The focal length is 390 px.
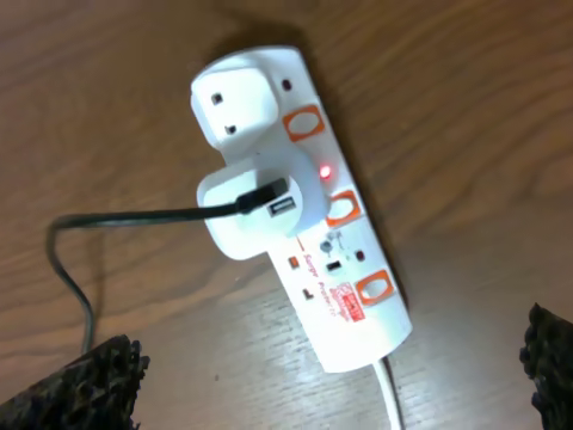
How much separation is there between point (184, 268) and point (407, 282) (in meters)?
0.159

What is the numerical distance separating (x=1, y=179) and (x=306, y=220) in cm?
24.1

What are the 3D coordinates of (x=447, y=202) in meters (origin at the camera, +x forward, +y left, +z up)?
(0.243, -0.104, 0.008)

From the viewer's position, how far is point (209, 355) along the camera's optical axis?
0.301 m

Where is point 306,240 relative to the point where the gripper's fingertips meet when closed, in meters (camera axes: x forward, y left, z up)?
(0.143, -0.005, 0.019)

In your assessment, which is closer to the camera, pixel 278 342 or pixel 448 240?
pixel 448 240

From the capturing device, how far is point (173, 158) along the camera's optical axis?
27.1 cm

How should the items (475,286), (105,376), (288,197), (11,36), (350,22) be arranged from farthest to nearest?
(11,36)
(475,286)
(350,22)
(288,197)
(105,376)

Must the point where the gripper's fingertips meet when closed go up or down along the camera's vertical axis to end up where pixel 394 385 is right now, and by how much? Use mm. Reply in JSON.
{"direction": "down", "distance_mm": 90}

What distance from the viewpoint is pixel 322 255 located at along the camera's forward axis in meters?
0.239

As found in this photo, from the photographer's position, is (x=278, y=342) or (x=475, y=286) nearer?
(x=475, y=286)

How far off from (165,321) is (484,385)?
239mm

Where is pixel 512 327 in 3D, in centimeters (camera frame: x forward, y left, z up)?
(25.3, -15.5, -7.7)

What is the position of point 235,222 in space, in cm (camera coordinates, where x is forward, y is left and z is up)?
(20.8, 2.6, -0.4)

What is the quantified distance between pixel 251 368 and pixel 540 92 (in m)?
0.272

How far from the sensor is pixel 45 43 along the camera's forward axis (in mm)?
270

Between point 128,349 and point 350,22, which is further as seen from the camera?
point 350,22

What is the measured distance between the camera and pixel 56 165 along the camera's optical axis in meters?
0.289

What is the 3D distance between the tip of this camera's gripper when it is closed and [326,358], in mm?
174

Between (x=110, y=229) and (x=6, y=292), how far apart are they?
0.110 m

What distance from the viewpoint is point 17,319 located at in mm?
327

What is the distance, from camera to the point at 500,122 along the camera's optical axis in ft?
0.742

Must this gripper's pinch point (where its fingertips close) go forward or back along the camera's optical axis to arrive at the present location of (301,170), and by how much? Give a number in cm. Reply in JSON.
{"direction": "forward", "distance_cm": 10.3}

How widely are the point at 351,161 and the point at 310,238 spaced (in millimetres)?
57

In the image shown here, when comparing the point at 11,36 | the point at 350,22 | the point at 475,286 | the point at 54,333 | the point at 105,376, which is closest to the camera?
the point at 105,376

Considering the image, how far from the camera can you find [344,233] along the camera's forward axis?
234 millimetres

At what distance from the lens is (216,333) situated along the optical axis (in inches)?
11.65
